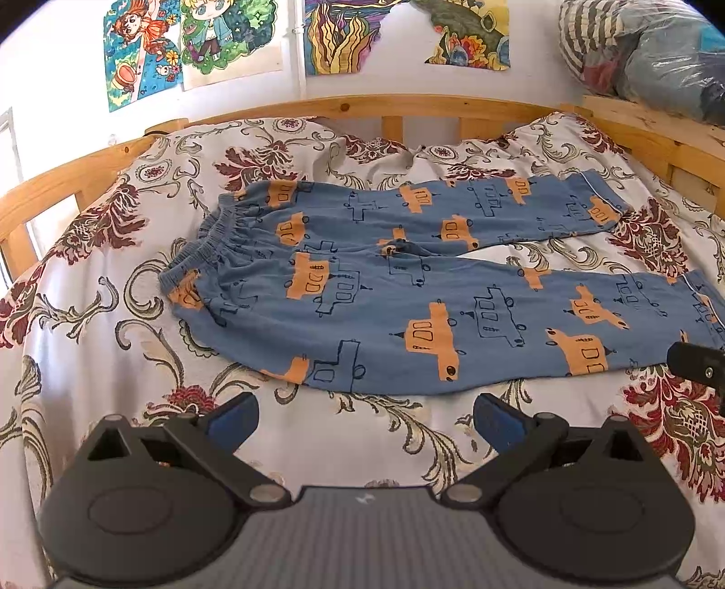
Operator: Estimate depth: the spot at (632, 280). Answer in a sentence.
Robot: In camera coordinates, the spot at (632, 280) has a depth of 319 millimeters.
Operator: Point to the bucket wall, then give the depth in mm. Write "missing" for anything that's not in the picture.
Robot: missing
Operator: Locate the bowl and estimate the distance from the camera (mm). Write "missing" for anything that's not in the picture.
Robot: missing
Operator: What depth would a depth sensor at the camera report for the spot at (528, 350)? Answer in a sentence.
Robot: From the lens, the spot at (528, 350) is about 247 millimeters away.
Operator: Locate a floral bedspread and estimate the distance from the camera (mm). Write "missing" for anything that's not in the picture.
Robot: (113, 281), 241 millimeters
